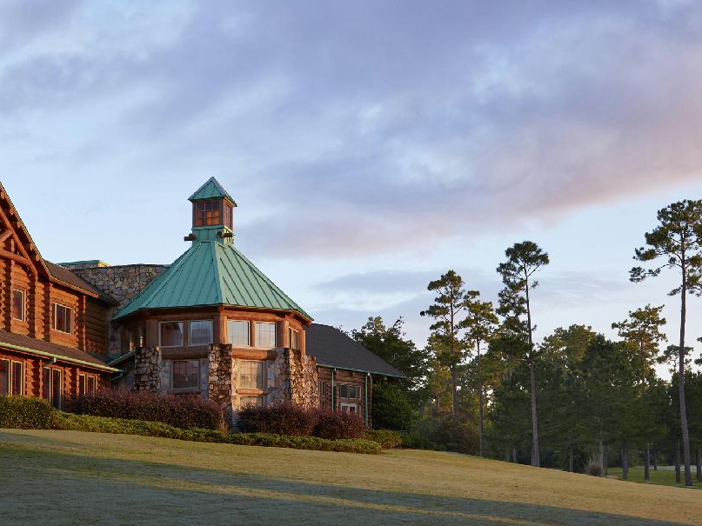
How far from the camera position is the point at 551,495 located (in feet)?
91.9

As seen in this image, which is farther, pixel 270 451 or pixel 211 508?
pixel 270 451

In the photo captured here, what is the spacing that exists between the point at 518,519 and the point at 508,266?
155 ft

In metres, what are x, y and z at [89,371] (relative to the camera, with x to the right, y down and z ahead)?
(-12.38, 5.16, 49.20)

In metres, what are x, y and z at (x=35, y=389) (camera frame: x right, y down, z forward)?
(-12.98, 5.21, 42.62)

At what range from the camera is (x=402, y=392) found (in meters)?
72.9

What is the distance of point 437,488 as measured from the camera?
26.7m

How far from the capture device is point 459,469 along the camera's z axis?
40659mm

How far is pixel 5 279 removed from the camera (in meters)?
43.8

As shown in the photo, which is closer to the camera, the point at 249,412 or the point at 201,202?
the point at 249,412

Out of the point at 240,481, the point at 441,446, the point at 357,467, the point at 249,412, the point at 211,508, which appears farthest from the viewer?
the point at 441,446

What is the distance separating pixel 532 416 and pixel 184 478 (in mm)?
47091

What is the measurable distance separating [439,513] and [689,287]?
47413 mm

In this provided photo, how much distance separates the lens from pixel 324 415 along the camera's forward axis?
48.6 m

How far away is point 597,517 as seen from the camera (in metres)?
22.1

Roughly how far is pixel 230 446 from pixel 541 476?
477 inches

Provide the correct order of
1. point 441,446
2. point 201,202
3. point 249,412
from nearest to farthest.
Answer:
point 249,412 < point 201,202 < point 441,446

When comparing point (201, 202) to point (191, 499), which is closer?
point (191, 499)

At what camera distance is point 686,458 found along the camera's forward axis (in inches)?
2621

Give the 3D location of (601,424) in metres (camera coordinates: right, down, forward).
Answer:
(18.40, 11.93, 80.21)

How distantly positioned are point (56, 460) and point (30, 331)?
75.1 feet

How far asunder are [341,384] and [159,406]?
1045 inches

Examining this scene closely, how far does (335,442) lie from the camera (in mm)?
45576
